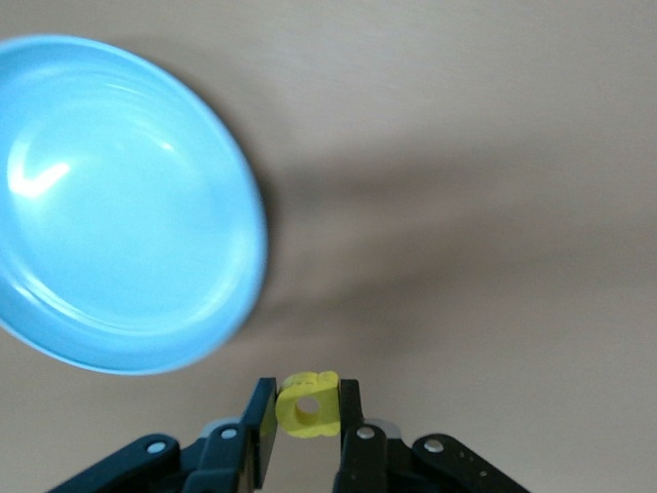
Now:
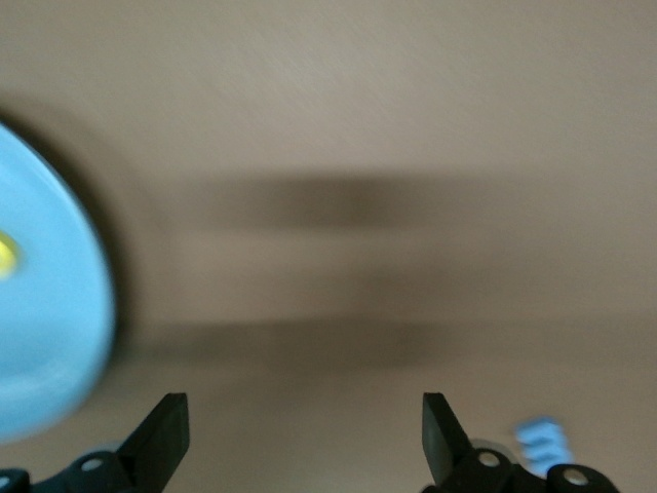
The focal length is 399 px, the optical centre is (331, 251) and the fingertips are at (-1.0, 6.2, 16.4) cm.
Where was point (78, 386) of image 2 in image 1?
[237, 318]
